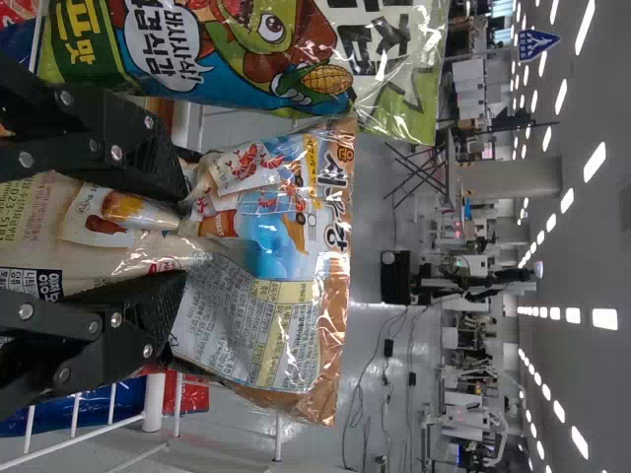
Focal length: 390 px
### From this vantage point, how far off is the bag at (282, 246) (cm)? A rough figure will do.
Roughly 17 cm from the viewpoint.

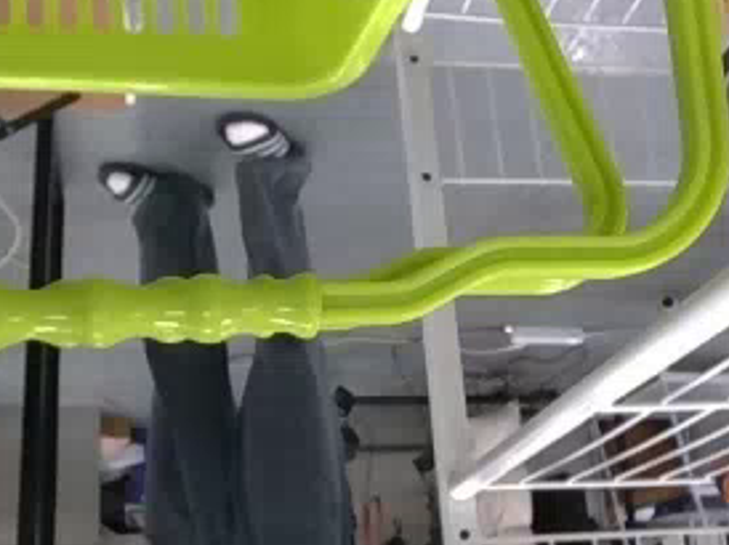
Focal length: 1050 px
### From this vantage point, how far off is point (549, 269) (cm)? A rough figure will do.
Roughly 19 cm from the viewpoint.

